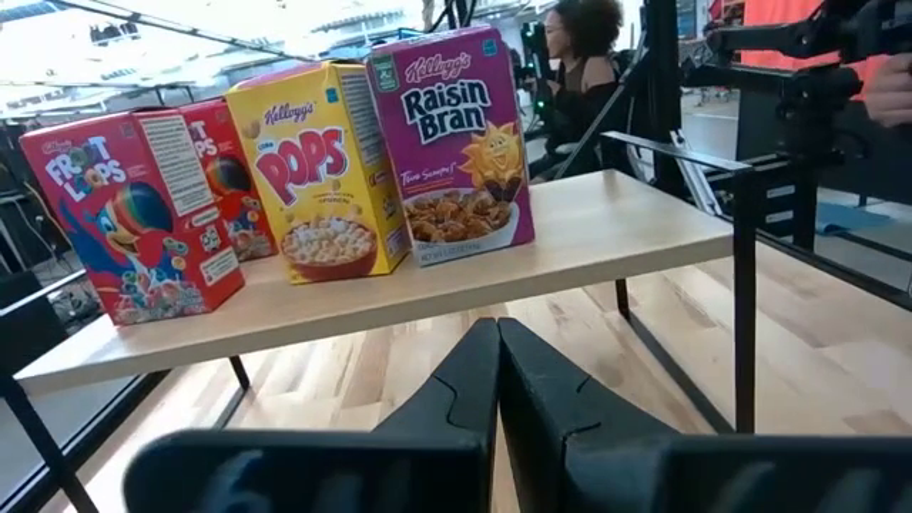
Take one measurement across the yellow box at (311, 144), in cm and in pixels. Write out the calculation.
Physical span ≈ 12.2 cm
Edges: (291, 70), (346, 276)
Span in pixels = √((346 − 291)² + (276 − 70)²) = 213 px
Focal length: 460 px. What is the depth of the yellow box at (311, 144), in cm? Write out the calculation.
Distance = focal length × physical span ÷ span in pixels = 460 × 12.2 ÷ 213 = 26.3 cm
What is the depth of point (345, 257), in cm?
28.5
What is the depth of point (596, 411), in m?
0.063
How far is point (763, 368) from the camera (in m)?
0.353
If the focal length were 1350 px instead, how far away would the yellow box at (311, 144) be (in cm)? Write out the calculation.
Distance = focal length × physical span ÷ span in pixels = 1350 × 12.2 ÷ 213 = 77.3 cm
